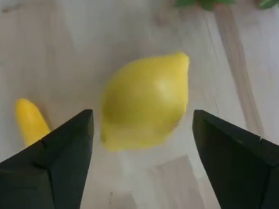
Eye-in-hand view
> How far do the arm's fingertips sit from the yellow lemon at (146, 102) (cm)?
1.0
